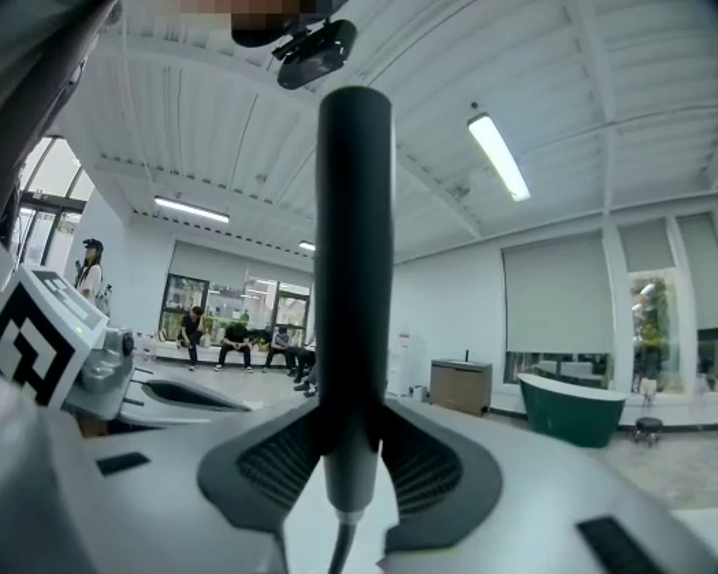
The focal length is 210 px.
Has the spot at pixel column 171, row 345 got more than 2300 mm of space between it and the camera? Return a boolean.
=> True
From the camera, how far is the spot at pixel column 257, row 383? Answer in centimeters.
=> 303.8 cm
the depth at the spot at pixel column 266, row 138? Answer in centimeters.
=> 168.9 cm
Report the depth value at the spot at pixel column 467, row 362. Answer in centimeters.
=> 258.8 cm
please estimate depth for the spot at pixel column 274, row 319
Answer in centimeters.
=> 446.0 cm
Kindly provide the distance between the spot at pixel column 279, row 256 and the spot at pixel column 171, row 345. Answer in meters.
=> 2.927 m
